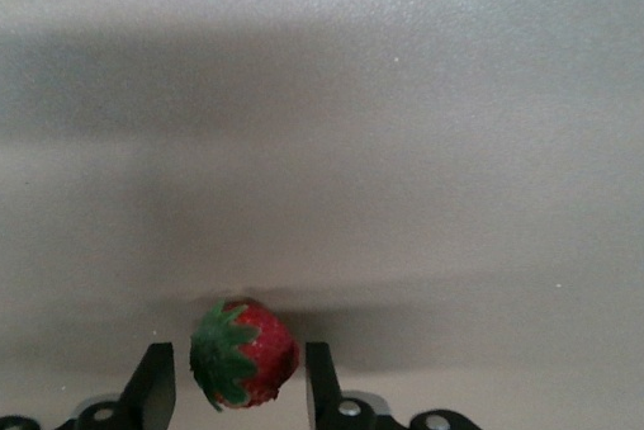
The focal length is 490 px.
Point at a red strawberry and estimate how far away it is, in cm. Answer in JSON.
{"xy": [245, 354], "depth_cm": 14.8}
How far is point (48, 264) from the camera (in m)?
0.156
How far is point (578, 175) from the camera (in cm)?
14.1
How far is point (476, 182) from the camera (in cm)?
14.3
